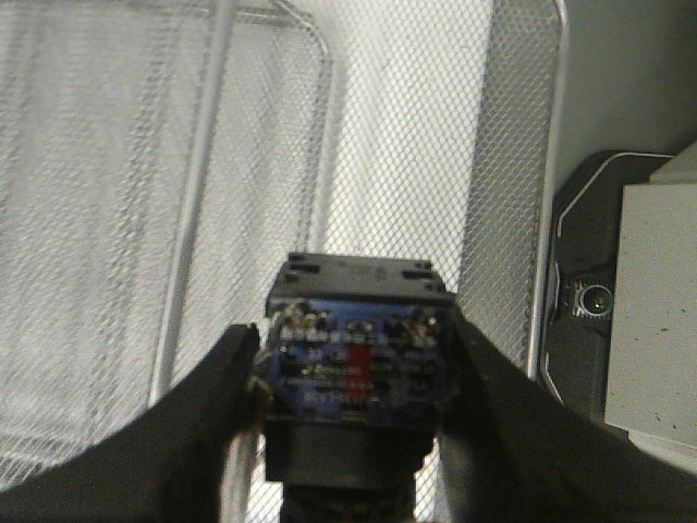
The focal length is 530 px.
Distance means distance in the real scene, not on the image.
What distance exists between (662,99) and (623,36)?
0.160 meters

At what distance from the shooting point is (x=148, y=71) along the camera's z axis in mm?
337

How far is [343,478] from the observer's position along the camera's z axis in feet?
0.333

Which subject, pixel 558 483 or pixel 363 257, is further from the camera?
pixel 363 257

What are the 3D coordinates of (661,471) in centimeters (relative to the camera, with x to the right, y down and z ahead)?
(3.8, 2.8, 6.5)

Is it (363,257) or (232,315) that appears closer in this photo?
(363,257)

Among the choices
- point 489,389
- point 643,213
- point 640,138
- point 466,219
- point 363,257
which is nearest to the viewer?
point 489,389

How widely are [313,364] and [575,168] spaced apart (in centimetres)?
113.7

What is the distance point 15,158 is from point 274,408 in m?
0.327

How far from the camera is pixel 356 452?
0.101 metres

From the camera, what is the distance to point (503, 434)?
0.246ft

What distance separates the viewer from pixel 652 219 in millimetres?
834

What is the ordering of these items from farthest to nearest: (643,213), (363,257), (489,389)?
(643,213), (363,257), (489,389)

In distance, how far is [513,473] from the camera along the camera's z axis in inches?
2.77

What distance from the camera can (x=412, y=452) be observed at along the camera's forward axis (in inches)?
4.04

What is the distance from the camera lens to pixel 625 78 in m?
1.129

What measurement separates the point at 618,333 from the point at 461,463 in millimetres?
865

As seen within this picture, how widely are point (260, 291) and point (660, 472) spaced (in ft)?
0.904

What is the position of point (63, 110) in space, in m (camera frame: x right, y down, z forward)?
(-0.183, -0.081, 0.344)

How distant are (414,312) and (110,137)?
0.298m

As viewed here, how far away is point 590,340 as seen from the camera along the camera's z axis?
91.9 cm

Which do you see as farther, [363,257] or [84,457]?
[363,257]

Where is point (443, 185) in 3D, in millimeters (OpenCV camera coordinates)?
(58, -32, 327)
